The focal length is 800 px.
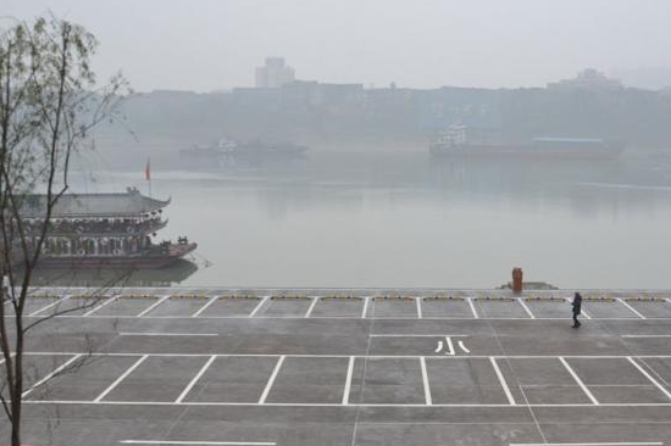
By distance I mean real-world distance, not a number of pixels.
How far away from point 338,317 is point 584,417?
11.0m

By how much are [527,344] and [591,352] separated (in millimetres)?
1830

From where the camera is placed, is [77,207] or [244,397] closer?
[244,397]

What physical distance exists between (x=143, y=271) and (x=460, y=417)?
36.9 meters

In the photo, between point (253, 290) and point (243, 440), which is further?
point (253, 290)

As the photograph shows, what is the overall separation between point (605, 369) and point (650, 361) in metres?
1.64

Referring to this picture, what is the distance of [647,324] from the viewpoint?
81.0 ft

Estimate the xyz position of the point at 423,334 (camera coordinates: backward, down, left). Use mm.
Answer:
(-23768, 3367, -2666)

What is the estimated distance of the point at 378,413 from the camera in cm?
1708

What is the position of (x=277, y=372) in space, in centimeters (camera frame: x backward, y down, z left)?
(-2029, 382, 147)

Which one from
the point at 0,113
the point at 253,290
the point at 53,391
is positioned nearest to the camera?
the point at 0,113

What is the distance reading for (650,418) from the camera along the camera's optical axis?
648 inches

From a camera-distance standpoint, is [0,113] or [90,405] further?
[90,405]

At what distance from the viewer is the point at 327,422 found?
54.4 ft

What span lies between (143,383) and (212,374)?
1.70m

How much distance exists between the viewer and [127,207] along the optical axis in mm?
52647

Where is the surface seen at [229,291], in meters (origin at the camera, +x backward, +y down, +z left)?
(-30.90, 2.67, 4.02)

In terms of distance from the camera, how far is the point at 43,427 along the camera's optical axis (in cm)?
1675

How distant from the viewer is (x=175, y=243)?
57036 mm

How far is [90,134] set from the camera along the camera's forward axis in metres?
9.76

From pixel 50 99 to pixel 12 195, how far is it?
1.03 metres

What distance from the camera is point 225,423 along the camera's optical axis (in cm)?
1668

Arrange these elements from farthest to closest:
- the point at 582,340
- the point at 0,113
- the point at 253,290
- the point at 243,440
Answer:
the point at 253,290
the point at 582,340
the point at 243,440
the point at 0,113
